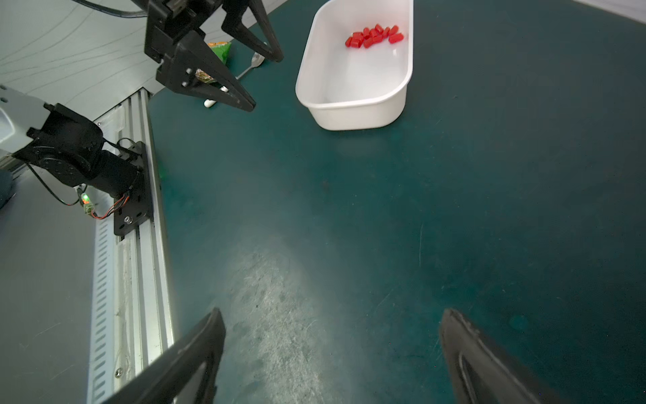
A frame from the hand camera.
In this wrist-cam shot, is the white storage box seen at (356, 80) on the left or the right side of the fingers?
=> right
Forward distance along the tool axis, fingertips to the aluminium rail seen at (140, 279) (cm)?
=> 19.8 centimetres
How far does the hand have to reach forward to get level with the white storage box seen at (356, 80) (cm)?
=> 39.9 centimetres
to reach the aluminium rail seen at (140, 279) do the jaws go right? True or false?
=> false
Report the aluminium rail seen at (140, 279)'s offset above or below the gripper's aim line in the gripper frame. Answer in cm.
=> 17.7 centimetres down
